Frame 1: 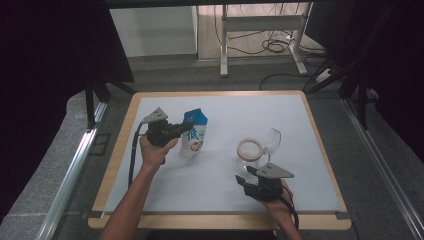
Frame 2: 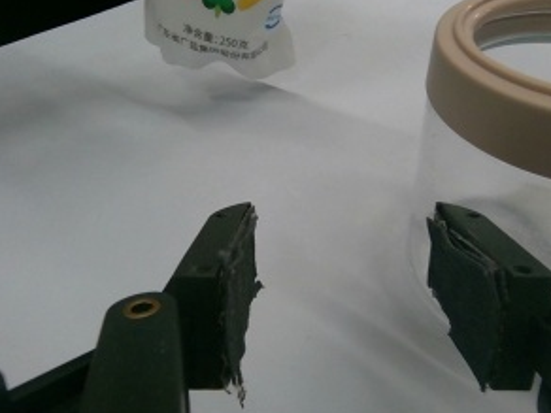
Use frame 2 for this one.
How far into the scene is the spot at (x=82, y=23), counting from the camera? 41.3 cm.
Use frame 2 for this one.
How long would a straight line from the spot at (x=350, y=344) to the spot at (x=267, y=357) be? Straight line: 3.0 cm.
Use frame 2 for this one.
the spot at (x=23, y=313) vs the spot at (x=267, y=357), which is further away That's the spot at (x=23, y=313).
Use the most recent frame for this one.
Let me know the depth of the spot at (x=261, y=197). Roughly 20.6 cm.
